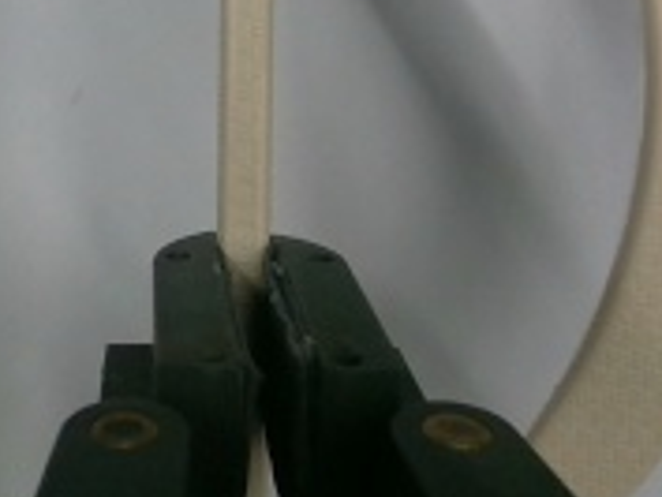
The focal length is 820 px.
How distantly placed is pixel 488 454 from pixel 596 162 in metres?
0.09

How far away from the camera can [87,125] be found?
0.412 feet

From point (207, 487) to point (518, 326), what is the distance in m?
0.08

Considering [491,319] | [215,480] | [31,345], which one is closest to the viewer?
[215,480]

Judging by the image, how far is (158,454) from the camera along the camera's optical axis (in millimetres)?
63

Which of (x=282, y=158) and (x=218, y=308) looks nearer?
(x=218, y=308)

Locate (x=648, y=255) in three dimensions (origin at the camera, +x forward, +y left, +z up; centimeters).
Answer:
(9.0, -3.1, -0.1)

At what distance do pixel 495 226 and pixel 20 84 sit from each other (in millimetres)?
82

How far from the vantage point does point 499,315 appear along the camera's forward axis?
0.473 feet

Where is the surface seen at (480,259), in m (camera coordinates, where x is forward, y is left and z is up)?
(0.144, -0.024, -0.002)

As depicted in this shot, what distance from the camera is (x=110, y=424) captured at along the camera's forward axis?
66 mm

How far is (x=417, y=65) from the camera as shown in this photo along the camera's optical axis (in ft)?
0.46

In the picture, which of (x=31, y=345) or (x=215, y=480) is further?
(x=31, y=345)

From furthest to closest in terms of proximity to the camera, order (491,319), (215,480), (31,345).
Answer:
(491,319)
(31,345)
(215,480)

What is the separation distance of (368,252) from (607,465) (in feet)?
0.19

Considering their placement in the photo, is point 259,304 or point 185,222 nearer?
point 259,304

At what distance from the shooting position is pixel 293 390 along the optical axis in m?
0.08

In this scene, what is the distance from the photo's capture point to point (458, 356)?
0.14 m

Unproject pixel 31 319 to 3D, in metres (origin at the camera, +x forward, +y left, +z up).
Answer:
(0.123, 0.047, -0.011)

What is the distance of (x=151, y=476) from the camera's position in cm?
6.0

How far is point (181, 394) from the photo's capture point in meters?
0.07
